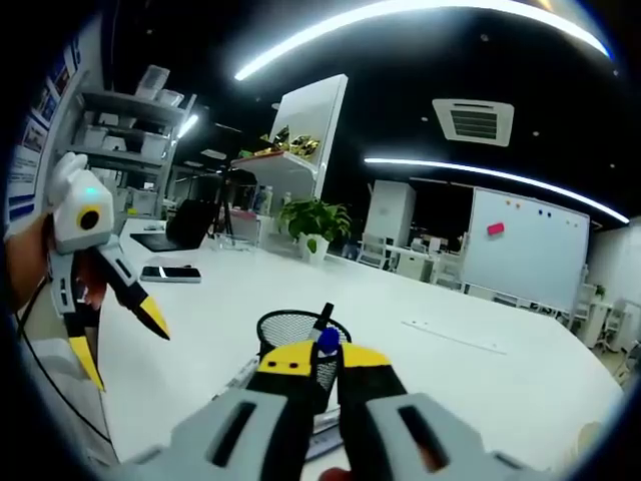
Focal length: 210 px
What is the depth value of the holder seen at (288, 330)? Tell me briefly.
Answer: I'd say 0.22 metres.
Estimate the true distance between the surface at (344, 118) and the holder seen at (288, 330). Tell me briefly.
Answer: 3.43 metres or so.
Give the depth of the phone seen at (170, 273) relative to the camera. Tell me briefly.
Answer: Estimated at 0.41 metres.
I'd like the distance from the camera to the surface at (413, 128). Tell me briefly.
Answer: Around 2.67 metres.
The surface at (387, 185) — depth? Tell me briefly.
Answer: 5.29 metres or so.
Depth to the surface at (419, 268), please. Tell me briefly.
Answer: It's 2.91 metres away.
